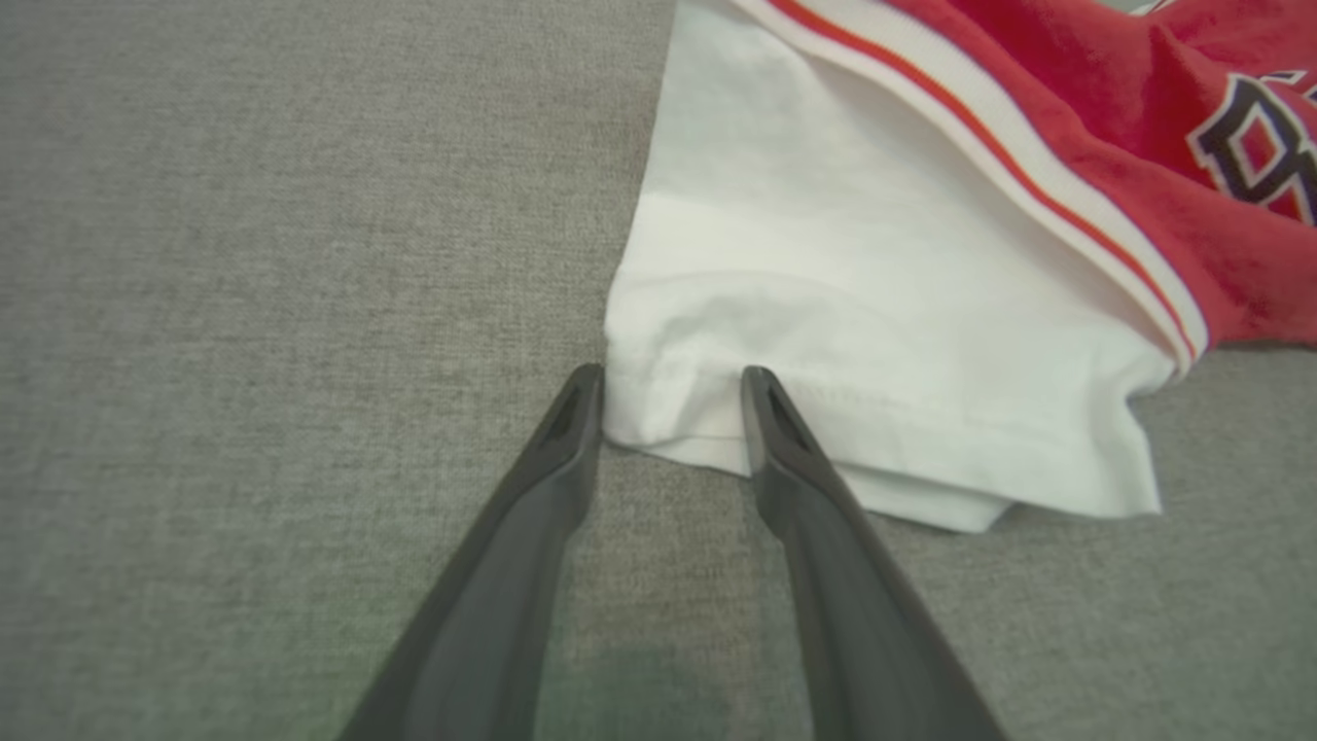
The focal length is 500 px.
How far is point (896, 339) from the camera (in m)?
0.109
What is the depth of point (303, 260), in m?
0.103
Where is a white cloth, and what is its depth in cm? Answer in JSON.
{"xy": [839, 263], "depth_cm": 12.0}
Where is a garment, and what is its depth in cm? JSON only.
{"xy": [939, 235], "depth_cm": 12.3}
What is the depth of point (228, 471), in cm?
8.3
